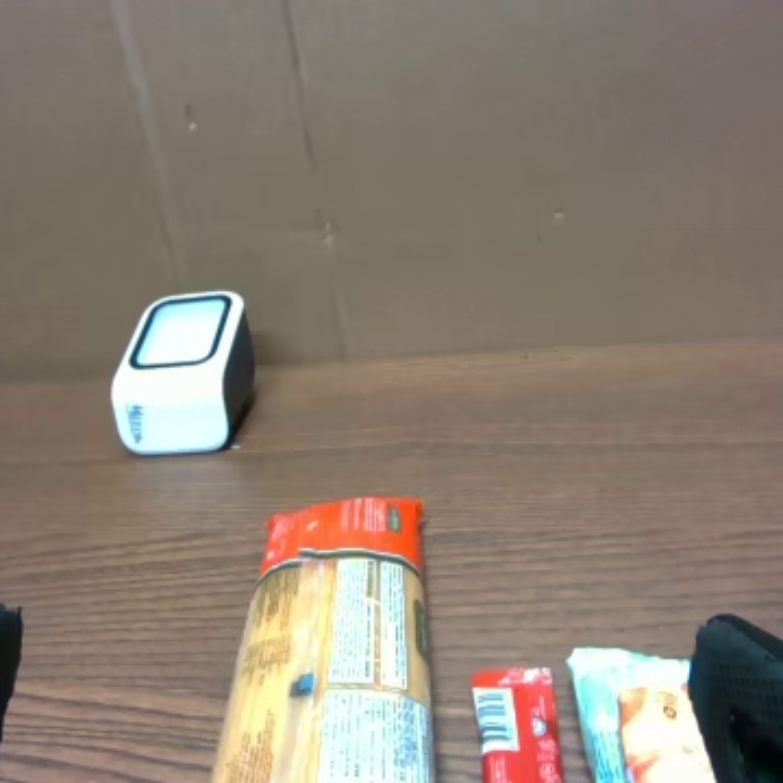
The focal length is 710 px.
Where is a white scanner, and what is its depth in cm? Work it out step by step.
Position in the image: (185, 373)
Edge pixels: (114, 374), (255, 374)
Size in pixels = 255 - 114 = 141 px
Actual size ≈ 11.1 cm
Distance from the camera = focal length · actual size / size in pixels = 710 · 11.1 / 141 = 55.9 cm
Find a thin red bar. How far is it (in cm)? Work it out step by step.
Position in the image: (518, 725)
Edge pixels: (478, 730), (556, 723)
Size in pixels = √((556 - 478)² + (730 - 723)²) = 78 px
Actual size ≈ 3.1 cm
Distance from the camera = focal length · actual size / size in pixels = 710 · 3.1 / 78 = 28.2 cm
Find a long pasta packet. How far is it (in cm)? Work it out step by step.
Position in the image: (336, 651)
Edge pixels: (242, 639), (429, 639)
Size in pixels = 429 - 242 = 187 px
Actual size ≈ 8.4 cm
Distance from the camera = focal length · actual size / size in pixels = 710 · 8.4 / 187 = 31.9 cm
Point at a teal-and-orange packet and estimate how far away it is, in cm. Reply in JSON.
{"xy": [640, 714], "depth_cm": 23.0}
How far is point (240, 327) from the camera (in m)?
0.554
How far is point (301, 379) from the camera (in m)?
0.626
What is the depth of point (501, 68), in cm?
52.3
